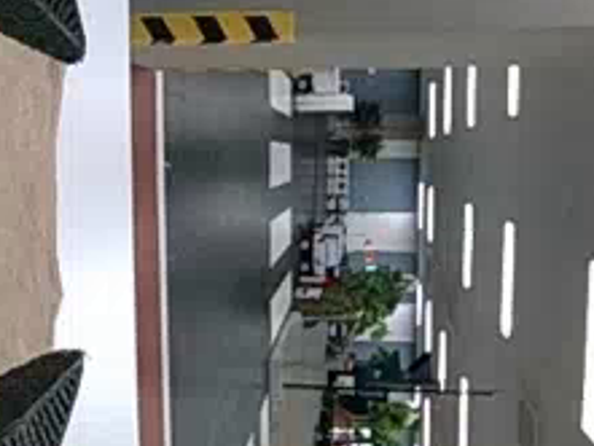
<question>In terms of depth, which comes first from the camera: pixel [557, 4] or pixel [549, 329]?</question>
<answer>It's pixel [557, 4].</answer>
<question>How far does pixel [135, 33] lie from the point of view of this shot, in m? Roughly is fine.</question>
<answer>Approximately 2.1 metres.</answer>
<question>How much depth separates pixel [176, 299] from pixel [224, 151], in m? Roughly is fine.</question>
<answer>1.1 metres farther.</answer>
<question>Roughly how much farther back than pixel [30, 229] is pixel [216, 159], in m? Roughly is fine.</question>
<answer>About 3.9 metres further away.</answer>
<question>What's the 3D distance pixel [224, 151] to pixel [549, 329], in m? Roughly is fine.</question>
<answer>Around 3.2 metres, point to point.</answer>
